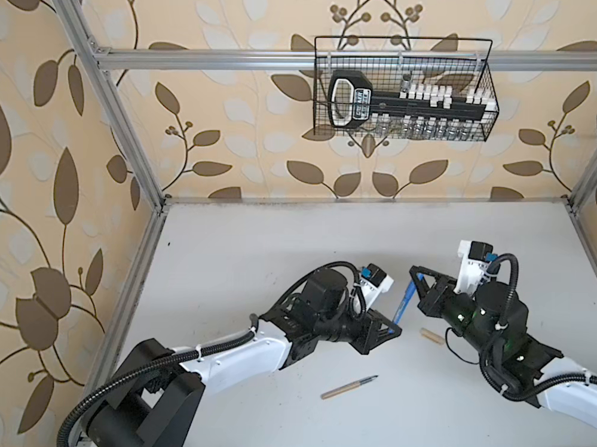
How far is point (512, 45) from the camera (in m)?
0.920
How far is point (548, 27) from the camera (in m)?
0.893
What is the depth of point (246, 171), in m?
1.188
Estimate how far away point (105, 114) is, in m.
1.020
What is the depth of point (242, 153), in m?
1.135
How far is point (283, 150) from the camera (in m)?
1.131
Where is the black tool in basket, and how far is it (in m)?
(354, 101), 0.847 m
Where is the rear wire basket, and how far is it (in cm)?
(400, 88), 82.2 cm
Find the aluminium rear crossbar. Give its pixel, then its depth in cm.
(436, 60), 91.6 cm
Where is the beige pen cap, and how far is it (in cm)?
(438, 339), 95.0 cm
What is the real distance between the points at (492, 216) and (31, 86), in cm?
109.5
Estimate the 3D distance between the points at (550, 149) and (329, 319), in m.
0.791
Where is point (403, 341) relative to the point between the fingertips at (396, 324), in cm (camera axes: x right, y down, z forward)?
1.2, 3.0, -1.0
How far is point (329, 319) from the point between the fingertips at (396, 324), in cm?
17.6
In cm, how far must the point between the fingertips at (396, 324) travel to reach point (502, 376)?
24.1
